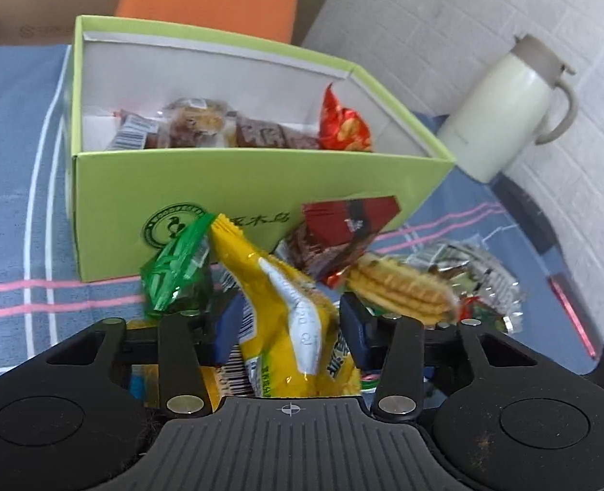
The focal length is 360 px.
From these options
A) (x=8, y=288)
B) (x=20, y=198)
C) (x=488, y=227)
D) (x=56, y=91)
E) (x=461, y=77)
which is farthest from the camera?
(x=461, y=77)

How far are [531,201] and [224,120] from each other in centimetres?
56.1

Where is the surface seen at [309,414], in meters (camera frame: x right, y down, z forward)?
(0.001, 0.032, 0.062)

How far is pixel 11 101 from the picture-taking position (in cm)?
21.1

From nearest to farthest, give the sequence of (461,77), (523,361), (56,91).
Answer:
(523,361) < (56,91) < (461,77)

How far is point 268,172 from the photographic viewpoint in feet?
0.58

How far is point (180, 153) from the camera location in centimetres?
13.8

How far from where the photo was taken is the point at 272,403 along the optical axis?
0.214ft

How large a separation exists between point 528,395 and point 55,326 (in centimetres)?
19.5

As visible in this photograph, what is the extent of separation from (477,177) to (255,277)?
53.3cm

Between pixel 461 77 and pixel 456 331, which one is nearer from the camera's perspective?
pixel 456 331

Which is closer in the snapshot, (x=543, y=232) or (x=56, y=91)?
(x=56, y=91)

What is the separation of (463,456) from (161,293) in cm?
15.0

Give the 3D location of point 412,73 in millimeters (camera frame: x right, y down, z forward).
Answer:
(267, -405, 752)

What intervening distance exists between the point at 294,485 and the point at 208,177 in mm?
138

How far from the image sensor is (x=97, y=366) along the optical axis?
0.229ft

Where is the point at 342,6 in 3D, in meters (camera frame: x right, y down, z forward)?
(0.127, -0.714, 0.900)

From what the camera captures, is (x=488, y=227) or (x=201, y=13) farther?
(x=201, y=13)

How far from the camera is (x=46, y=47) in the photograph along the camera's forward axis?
0.27m

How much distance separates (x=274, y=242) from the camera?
0.782 feet

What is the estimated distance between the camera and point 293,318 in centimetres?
13.4

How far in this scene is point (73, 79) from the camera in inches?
5.43

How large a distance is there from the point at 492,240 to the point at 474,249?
181mm
